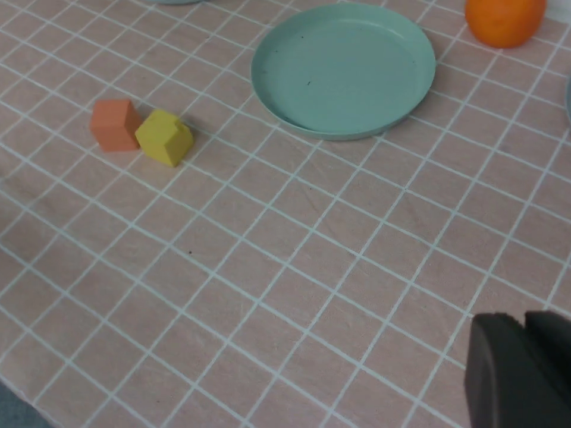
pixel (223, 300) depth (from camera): 0.45 metres
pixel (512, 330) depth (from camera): 0.10 metres
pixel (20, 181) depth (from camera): 0.55 metres
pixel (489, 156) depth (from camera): 0.50 metres
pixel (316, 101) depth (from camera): 0.56 metres
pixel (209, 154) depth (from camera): 0.54 metres
